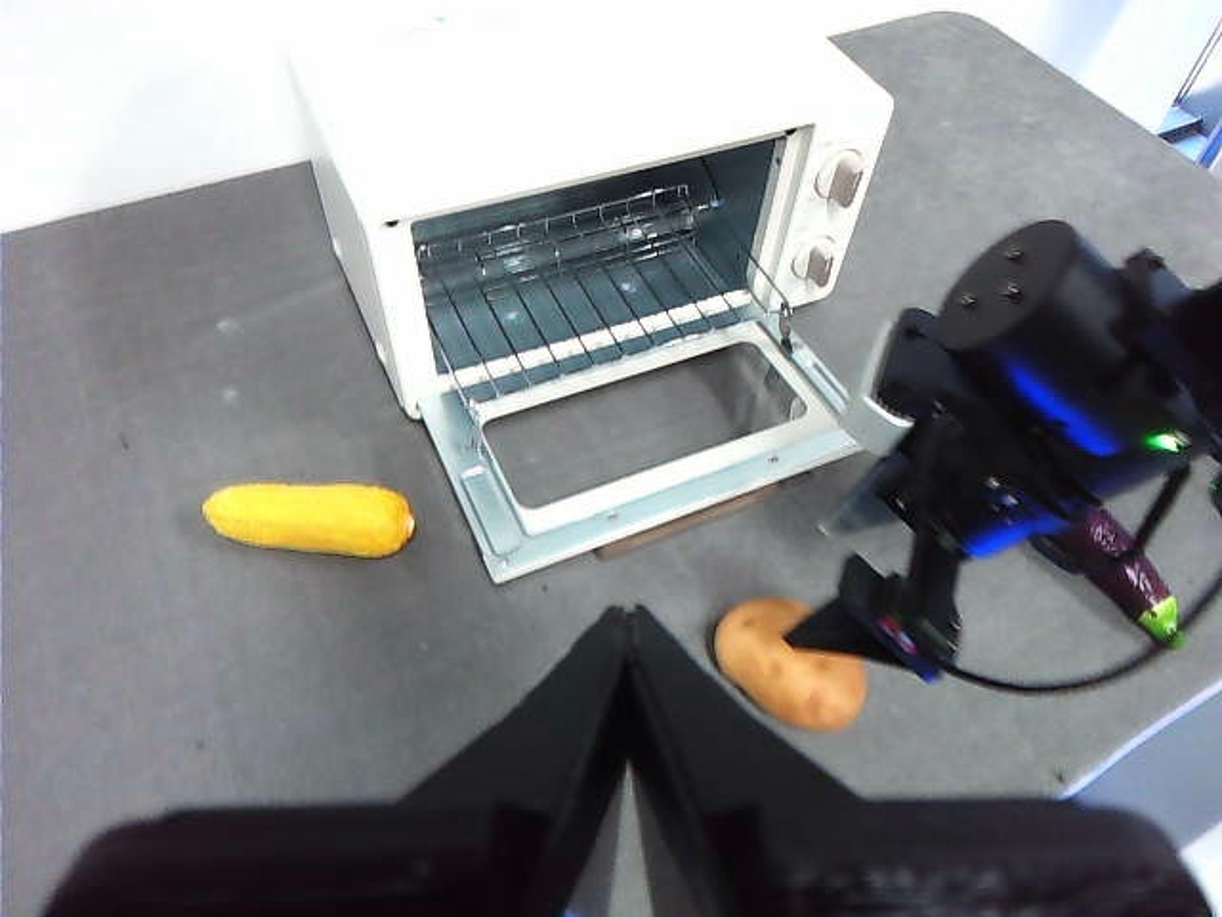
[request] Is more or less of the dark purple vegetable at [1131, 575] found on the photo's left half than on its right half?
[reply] Less
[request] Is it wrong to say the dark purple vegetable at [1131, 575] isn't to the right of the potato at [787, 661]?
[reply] Yes
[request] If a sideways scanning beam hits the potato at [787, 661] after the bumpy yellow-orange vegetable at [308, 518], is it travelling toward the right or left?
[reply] Right
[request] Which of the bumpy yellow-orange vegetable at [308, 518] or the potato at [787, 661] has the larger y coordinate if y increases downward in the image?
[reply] The potato
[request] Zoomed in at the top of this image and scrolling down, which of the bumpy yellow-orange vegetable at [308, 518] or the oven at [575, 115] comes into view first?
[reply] The oven
